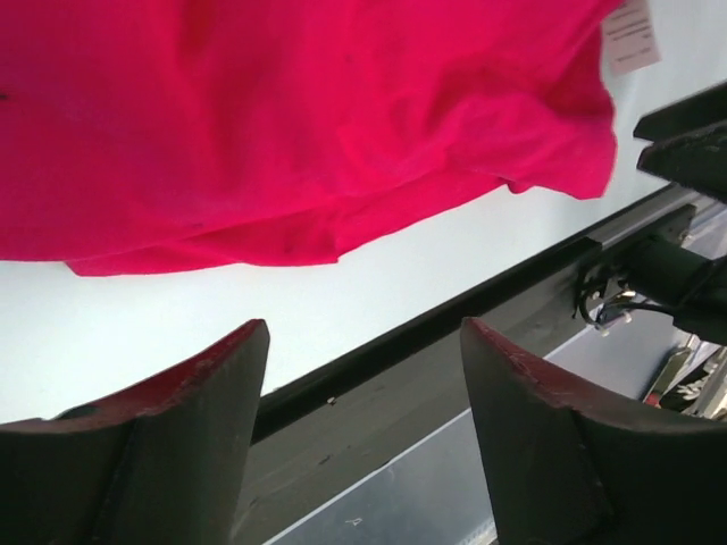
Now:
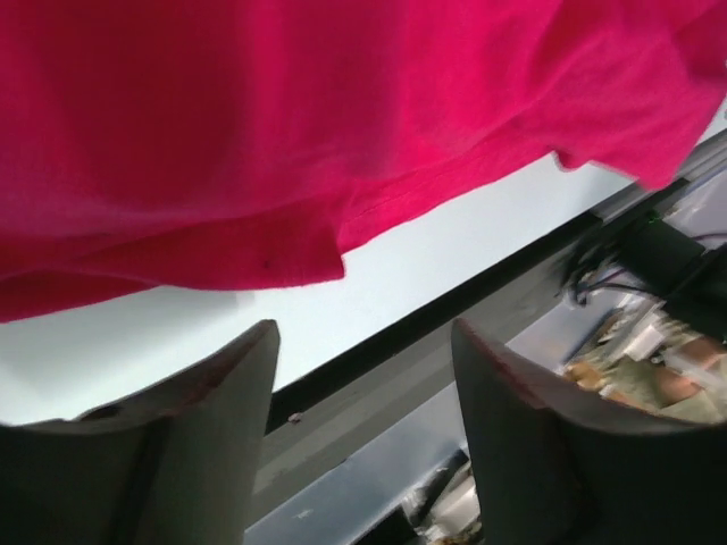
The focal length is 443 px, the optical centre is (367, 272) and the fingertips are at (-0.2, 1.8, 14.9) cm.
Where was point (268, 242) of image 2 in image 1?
[290, 239]
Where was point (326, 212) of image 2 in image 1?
[324, 221]
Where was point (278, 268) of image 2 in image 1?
[298, 255]
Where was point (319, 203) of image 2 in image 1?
[319, 214]
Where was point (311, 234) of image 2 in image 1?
[316, 234]
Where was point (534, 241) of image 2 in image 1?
[526, 260]
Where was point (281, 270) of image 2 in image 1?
[299, 256]
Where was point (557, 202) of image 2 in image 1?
[535, 224]
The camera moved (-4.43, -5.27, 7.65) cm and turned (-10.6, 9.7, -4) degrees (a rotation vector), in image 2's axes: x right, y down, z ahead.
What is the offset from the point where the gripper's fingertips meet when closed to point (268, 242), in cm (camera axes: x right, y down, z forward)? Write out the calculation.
Match in image 1: (290, 239)
Lens distortion: small
Corrected for the turn = (290, 239) rotated by (10.6, -9.7, 4) degrees = (211, 142)
Parallax in y = 142 − 242 = -100 px
Pixels from centre = 142 − 272 = -130 px
Depth = (focal length × move down − pixels from centre × move ahead) / parallax = (443 × (-5.27) − (-130) × 7.65) / (-100) = (-2334.61 − (-994.5)) / (-100) = -1340.11 / (-100) = 13.4 cm
Right of the camera = (x − centre x) × depth / focal length = (268 − 367) × 13.4 / 443 = -3.0 cm
Down from the camera = (y − centre y) × depth / focal length = (242 − 272) × 13.4 / 443 = -0.9 cm
From the fingertips = (right, down, depth) − fingertips = (-3.0, -0.9, 13.4) − (-0.2, 1.8, 14.9) = (-2.8, -2.7, -1.5) cm
Would closing now pinch that exact spot? no
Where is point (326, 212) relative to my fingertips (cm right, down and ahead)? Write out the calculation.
Match in image 1: (324, 221)
Lens distortion: small
Corrected for the turn = (324, 221) rotated by (10.6, -9.7, 4) degrees = (250, 126)
Parallax in y = 126 − 212 = -86 px
Pixels from centre = 126 − 272 = -146 px
Depth = (focal length × move down − pixels from centre × move ahead) / parallax = (443 × (-5.27) − (-146) × 7.65) / (-86) = (-2334.61 − (-1116.9)) / (-86) = -1217.71 / (-86) = 14.2 cm
Right of the camera = (x − centre x) × depth / focal length = (326 − 367) × 14.2 / 443 = -1.3 cm
Down from the camera = (y − centre y) × depth / focal length = (212 − 272) × 14.2 / 443 = -1.9 cm
From the fingertips = (right, down, depth) − fingertips = (-1.3, -1.9, 14.2) − (-0.2, 1.8, 14.9) = (-1.1, -3.7, -0.7) cm
Would closing now pinch that exact spot? no
